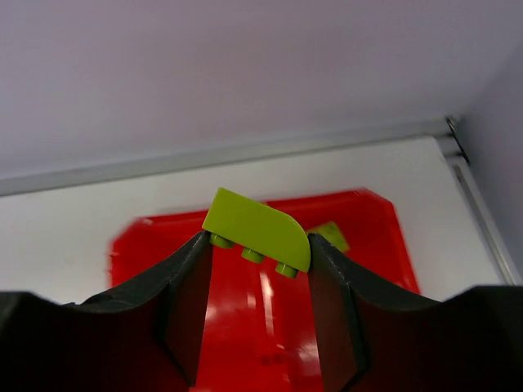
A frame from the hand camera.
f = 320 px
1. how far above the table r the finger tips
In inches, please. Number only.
7.3
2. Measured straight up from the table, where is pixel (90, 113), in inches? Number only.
3.1
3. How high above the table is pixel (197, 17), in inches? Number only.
6.6
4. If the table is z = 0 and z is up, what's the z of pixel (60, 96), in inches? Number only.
4.2
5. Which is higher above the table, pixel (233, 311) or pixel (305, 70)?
pixel (305, 70)
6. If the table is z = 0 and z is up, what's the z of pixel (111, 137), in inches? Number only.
1.4
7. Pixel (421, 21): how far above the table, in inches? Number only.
5.5
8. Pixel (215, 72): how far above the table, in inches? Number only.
4.3
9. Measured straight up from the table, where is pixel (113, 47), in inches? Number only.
5.9
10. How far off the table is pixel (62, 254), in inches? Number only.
0.0
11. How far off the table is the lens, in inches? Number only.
12.9
